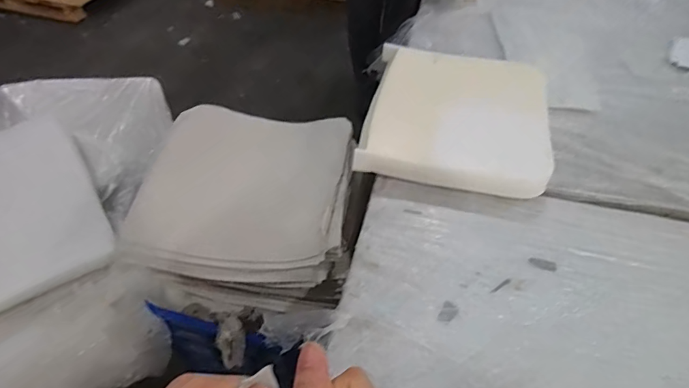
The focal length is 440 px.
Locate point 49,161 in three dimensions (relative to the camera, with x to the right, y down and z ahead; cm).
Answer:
(-93.9, -10.3, 140.5)

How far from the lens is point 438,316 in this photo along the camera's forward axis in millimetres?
779

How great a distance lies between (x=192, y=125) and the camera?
1.171 m

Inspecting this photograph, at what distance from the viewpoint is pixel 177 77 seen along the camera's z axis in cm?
236.2

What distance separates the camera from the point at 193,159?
3.577 feet

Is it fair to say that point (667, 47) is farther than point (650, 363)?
Yes

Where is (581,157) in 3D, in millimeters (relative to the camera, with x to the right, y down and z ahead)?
(560, -87, 1045)

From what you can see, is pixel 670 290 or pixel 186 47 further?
pixel 186 47

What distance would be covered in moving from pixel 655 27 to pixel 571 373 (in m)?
1.262

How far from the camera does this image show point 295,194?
1.053 metres

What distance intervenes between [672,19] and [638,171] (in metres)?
0.801

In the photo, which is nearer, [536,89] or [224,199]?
[224,199]

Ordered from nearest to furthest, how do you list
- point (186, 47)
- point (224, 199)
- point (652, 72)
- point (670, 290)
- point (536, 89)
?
point (670, 290) < point (224, 199) < point (536, 89) < point (652, 72) < point (186, 47)

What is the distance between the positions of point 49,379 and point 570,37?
170.7 cm

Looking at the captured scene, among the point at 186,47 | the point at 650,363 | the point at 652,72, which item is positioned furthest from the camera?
the point at 186,47

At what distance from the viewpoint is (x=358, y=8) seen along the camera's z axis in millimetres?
1839

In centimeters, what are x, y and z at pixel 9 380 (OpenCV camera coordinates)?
(-73.2, 40.7, 96.5)

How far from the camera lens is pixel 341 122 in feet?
3.984

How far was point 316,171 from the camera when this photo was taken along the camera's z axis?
1.100 meters

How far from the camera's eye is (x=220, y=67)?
7.841 ft

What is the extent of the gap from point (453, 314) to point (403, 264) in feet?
0.429

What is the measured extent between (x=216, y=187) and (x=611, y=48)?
48.64 inches

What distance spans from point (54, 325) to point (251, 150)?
64.9 cm
